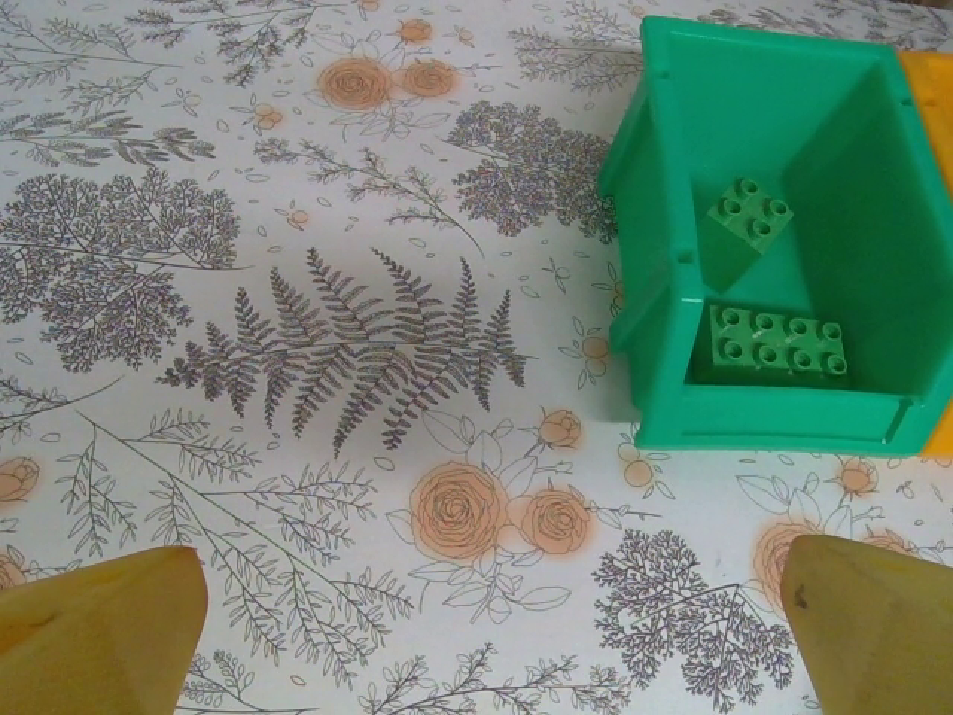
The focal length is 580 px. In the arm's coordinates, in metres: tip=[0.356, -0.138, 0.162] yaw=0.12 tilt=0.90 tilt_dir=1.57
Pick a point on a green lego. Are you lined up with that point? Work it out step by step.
Green lego: at (746, 219)
Spot straight below the gripper: (436, 606)
Offset right in the picture ≈ 0.134 m
Offset up in the picture ≈ 0.160 m
Picture right, in the arm's axes = (cos(yaw), sin(yaw)) = (cos(0.12), sin(0.12)) = (0.993, 0.120)
Picture up, in the arm's axes = (-sin(yaw), cos(yaw)) = (-0.120, 0.993)
Move = offset right × picture right + offset up × picture up = 0.134 × (0.993, 0.120) + 0.160 × (-0.120, 0.993) = (0.114, 0.175) m
New position = tip + move = (0.356, -0.138) + (0.114, 0.175) = (0.470, 0.037) m
Distance to move = √(0.114² + 0.175²) = 0.209 m
Lined up (within 0.02 m)? 0.209 ≥ 0.02, so no
